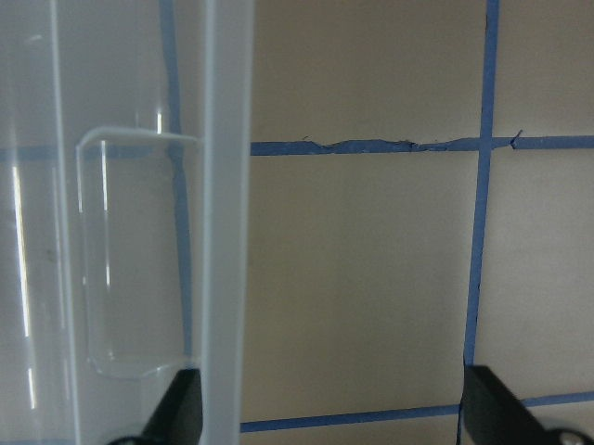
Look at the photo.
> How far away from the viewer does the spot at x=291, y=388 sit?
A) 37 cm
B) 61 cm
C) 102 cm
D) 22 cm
A) 37 cm
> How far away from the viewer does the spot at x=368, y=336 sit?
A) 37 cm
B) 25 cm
A) 37 cm
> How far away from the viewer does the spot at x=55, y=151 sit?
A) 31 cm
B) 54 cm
A) 31 cm
